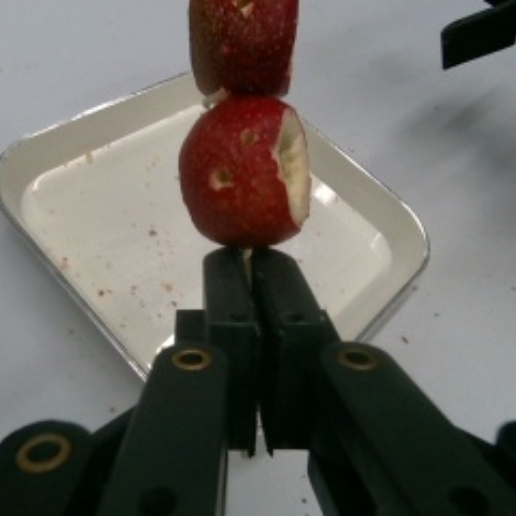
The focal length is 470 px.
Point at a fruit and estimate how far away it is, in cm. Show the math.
Position in the image: (244, 160)
Endpoints: (244, 97), (244, 246)
Size in pixels = 246 − 97 = 149 px
Actual size ≈ 2.9 cm
Depth = focal length × actual size ÷ size in pixels = 470 × 2.9 ÷ 149 = 9.1 cm
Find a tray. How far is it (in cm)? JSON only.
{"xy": [87, 185], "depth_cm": 20.7}
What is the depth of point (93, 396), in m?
0.160
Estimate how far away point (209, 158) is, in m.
0.090
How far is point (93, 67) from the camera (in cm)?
25.7
